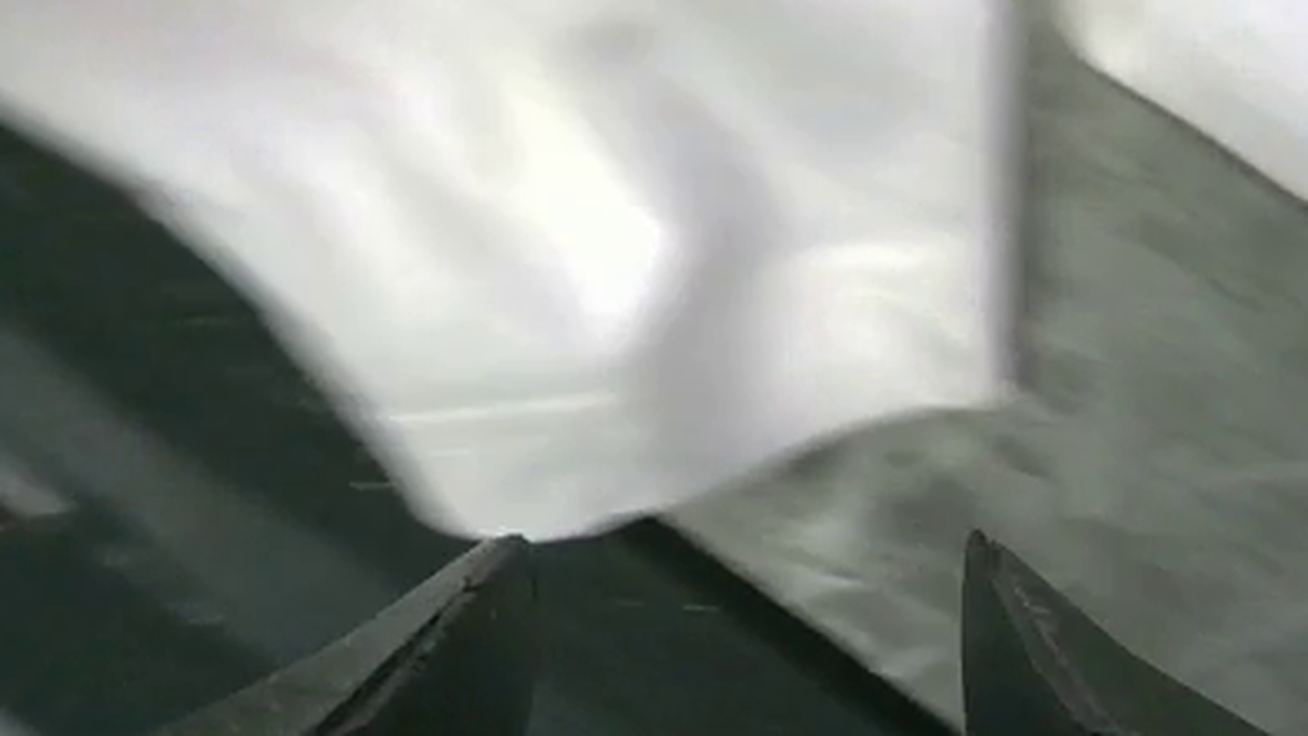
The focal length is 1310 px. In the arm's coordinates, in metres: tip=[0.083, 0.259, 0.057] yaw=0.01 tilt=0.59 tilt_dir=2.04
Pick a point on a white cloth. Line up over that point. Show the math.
White cloth: pixel (634, 234)
Where the gripper would land: (844, 437)
Gap right in the picture ~ -0.018 m
Gap up in the picture ~ 0.035 m
Picture right, in the arm's axes = (cos(yaw), sin(yaw)) = (cos(0.01), sin(0.01)) = (1.000, 0.010)
Picture up, in the arm's axes = (-sin(yaw), cos(yaw)) = (-0.010, 1.000)
Move = gap right * picture right + gap up * picture up = -0.018 * (1.000, 0.010) + 0.035 * (-0.010, 1.000) = (-0.018, 0.035) m
New position = tip + move = (0.083, 0.259) + (-0.018, 0.035) = (0.065, 0.294) m
Length of the move = sqrt((-0.018)**2 + 0.035**2) = 0.039 m
Lined up already (within 0.02 m)? 0.039 >= 0.02, so no
